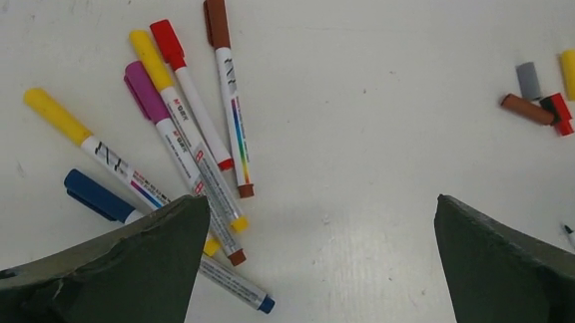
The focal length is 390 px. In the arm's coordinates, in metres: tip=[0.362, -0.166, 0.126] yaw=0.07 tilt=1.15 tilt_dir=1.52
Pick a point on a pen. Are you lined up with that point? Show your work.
Pen: pixel (215, 13)
Spot straight below the gripper: (280, 227)
Gap right in the image ≈ -0.050 m
Gap up in the image ≈ 0.139 m
Image right, in the arm's axes = (cos(yaw), sin(yaw)) = (cos(0.07), sin(0.07)) = (0.998, 0.070)
Image up, in the arm's axes = (-sin(yaw), cos(yaw)) = (-0.070, 0.998)
Move = gap right × image right + gap up × image up = -0.050 × (0.998, 0.070) + 0.139 × (-0.070, 0.998) = (-0.060, 0.135) m
New position = tip + move = (0.362, -0.166) + (-0.060, 0.135) = (0.302, -0.031) m
Distance to move = √((-0.060)² + 0.135²) = 0.148 m
Lined up (within 0.02 m)? 0.148 ≥ 0.02, so no
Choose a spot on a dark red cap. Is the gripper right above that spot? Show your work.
Dark red cap: pixel (162, 29)
Spot straight below the gripper: (280, 227)
Gap right in the image ≈ -0.082 m
Gap up in the image ≈ 0.122 m
Image right, in the arm's axes = (cos(yaw), sin(yaw)) = (cos(0.07), sin(0.07)) = (0.998, 0.070)
Image up, in the arm's axes = (-sin(yaw), cos(yaw)) = (-0.070, 0.998)
Move = gap right × image right + gap up × image up = -0.082 × (0.998, 0.070) + 0.122 × (-0.070, 0.998) = (-0.090, 0.116) m
New position = tip + move = (0.362, -0.166) + (-0.090, 0.116) = (0.272, -0.050) m
Distance to move = √((-0.090)² + 0.116²) = 0.147 m
Lined up (within 0.02 m)? 0.147 ≥ 0.02, so no
